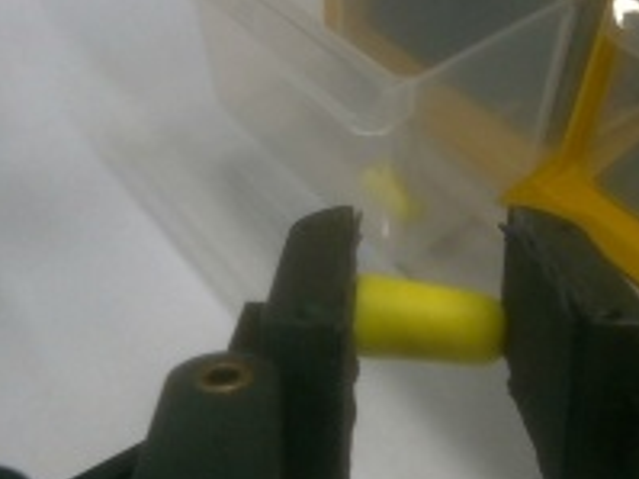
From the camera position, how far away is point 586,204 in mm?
254

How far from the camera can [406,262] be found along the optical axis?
0.26m

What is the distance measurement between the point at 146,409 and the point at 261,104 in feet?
0.38

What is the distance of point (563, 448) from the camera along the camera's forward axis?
0.07 meters

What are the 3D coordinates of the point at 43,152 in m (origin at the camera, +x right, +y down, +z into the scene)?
(-0.119, -0.038, 0.311)

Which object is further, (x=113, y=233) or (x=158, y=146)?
(x=158, y=146)

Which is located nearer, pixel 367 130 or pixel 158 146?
pixel 367 130

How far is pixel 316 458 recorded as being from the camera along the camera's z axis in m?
0.07

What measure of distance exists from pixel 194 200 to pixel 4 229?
7.4 cm

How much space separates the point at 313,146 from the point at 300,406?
0.19 metres

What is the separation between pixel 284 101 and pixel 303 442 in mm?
188

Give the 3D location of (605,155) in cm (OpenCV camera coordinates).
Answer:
(10.4, -3.0, 24.6)

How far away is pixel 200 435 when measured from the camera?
0.202 feet

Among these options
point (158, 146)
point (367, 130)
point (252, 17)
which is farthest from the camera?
point (158, 146)

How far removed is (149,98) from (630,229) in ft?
0.72

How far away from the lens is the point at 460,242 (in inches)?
10.74

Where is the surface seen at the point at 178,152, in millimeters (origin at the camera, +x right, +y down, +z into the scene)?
(-61, -38, 309)

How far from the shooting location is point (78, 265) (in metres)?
0.27

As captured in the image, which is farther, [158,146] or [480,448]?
[158,146]

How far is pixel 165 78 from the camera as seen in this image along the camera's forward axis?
34.2 cm

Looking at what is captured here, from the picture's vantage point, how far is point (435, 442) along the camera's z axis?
222 mm

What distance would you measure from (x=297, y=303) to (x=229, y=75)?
0.667 ft

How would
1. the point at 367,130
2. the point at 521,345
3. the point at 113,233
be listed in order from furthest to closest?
the point at 113,233 > the point at 367,130 > the point at 521,345
